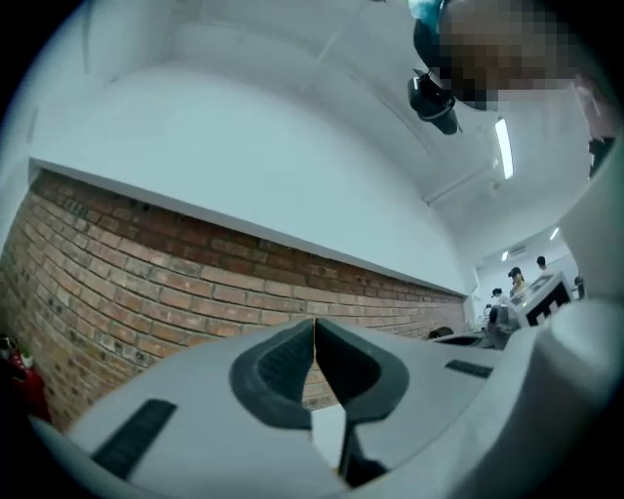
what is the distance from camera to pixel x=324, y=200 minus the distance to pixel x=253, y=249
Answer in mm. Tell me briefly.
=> Around 98 millimeters, I think.
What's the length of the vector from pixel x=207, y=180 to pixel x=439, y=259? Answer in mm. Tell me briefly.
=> Roughly 2004 millimeters in a straight line.
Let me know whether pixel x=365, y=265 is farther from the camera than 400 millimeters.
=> yes
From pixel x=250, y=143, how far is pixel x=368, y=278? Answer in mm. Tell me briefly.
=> Straight line: 931 millimeters.
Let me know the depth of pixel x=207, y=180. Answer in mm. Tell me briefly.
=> 410 millimeters.
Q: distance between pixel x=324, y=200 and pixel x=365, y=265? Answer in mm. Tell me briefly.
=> It's about 378 millimeters.
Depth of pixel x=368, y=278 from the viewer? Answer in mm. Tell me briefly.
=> It's about 823 millimeters away.
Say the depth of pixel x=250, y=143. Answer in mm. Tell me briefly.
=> 557 millimeters from the camera.
